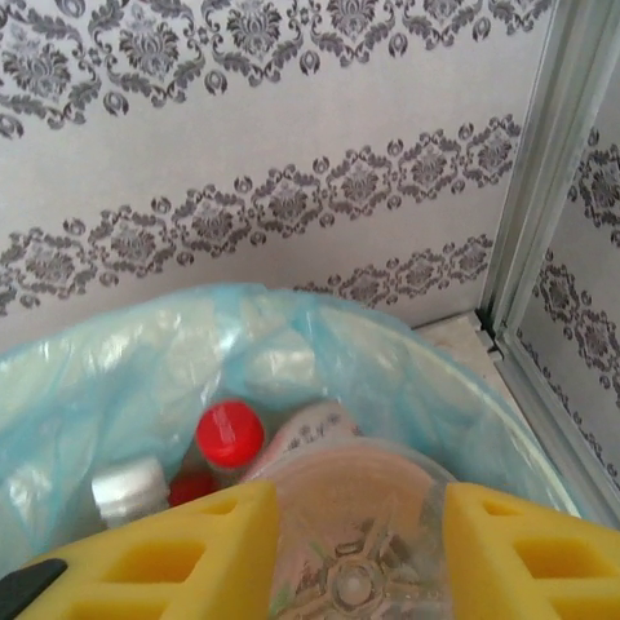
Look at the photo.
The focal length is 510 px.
Q: Imagine someone sliding the teal liner over to the red cap near (230,433). Right or left, in the image? Format: JSON
A: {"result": "left"}
Q: Is the red cap near (230,433) narrow enough to fit in the gripper, which opens to 1 cm? Format: JSON
A: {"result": false}
